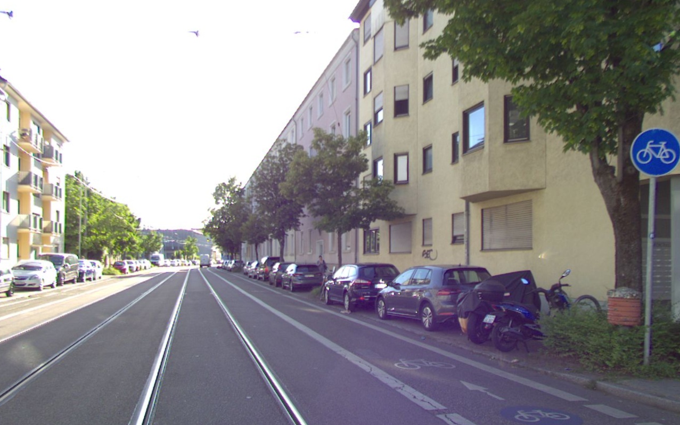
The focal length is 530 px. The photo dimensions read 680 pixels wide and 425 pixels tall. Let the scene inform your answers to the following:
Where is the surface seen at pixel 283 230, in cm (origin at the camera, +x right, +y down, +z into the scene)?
(-372, 119, 3491)

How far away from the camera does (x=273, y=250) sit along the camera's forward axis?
57955mm

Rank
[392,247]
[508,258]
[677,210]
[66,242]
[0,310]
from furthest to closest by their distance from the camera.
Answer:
[66,242] > [392,247] > [0,310] > [508,258] > [677,210]

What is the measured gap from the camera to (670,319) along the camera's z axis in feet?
24.4

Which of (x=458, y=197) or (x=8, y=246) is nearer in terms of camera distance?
(x=458, y=197)

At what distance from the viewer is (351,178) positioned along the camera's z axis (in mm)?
21722

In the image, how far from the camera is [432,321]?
11.5 meters

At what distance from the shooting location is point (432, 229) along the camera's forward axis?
19928mm

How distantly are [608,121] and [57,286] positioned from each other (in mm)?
30601

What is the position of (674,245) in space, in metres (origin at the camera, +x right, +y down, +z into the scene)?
(6.22, 0.61, 10.23)

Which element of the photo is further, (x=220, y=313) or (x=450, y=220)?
(x=450, y=220)

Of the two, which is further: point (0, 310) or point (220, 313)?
point (0, 310)

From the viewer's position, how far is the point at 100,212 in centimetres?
5996

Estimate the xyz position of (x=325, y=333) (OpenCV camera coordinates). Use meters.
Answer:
(-0.33, 2.54, 11.35)

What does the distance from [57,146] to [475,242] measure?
1579 inches

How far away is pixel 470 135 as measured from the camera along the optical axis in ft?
56.1

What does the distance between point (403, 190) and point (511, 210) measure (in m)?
6.89

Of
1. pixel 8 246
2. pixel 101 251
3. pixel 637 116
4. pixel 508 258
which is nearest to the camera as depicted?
pixel 637 116

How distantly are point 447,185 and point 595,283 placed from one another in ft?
24.7

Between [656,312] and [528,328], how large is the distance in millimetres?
1942

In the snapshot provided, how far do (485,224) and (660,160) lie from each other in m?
9.67

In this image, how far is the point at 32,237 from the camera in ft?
122

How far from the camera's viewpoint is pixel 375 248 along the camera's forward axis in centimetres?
2633
